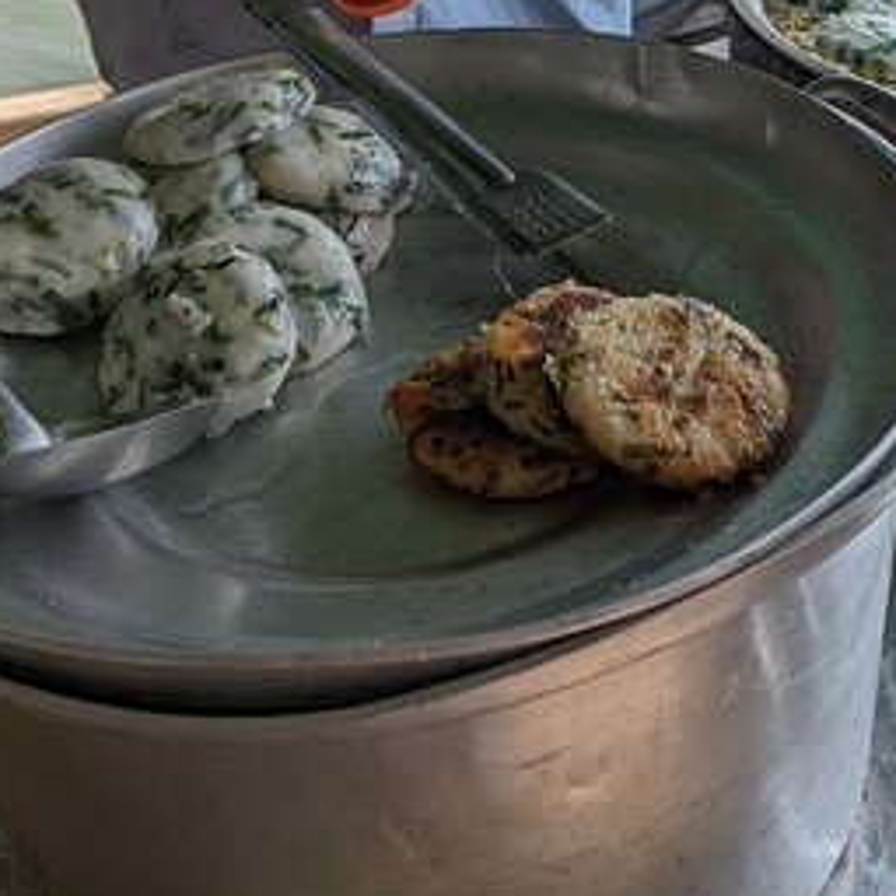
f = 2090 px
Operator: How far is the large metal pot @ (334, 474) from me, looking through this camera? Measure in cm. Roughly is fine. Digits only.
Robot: 84
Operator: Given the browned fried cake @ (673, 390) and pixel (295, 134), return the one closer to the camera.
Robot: browned fried cake @ (673, 390)
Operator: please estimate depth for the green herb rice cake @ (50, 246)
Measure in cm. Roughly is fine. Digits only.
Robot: 88
